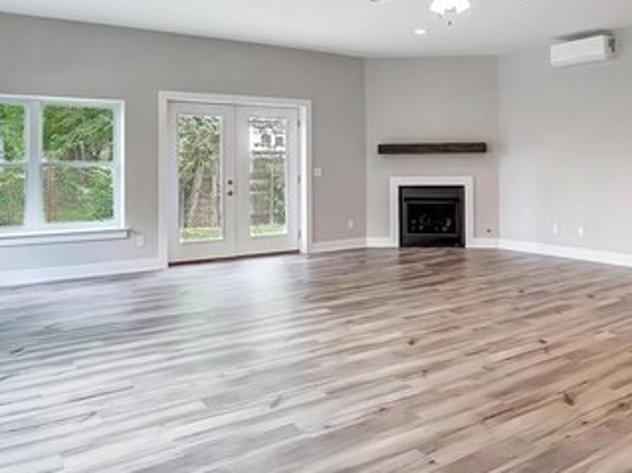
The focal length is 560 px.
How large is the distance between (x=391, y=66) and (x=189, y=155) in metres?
3.07

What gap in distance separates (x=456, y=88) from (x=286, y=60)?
2.44 meters

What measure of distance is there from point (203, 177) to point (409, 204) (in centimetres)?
288

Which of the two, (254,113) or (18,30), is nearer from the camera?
(18,30)

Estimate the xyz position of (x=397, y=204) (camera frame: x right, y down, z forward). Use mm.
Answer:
(1220, -485, 8033)

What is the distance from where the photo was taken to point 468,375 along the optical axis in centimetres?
318

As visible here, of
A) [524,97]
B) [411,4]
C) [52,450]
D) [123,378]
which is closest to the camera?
[52,450]

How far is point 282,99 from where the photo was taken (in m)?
7.36

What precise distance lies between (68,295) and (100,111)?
7.08ft

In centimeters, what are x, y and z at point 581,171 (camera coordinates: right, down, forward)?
(337, -82, 656)

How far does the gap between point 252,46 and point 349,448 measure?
5.78 meters

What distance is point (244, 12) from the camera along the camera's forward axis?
5.63 meters

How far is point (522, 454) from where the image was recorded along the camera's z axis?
231cm

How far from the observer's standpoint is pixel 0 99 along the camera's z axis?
6166mm

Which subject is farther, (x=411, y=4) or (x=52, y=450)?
(x=411, y=4)

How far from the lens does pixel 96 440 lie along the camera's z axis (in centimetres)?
277

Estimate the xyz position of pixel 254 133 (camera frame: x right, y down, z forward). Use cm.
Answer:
(-76, -139, 747)

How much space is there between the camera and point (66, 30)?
6223 millimetres

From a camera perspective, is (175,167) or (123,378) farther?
(175,167)

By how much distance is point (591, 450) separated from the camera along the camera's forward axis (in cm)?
229

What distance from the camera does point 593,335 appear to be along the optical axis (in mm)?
3730

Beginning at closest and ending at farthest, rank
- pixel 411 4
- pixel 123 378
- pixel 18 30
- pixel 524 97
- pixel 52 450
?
pixel 52 450, pixel 123 378, pixel 411 4, pixel 18 30, pixel 524 97

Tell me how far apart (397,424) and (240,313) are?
2.35m
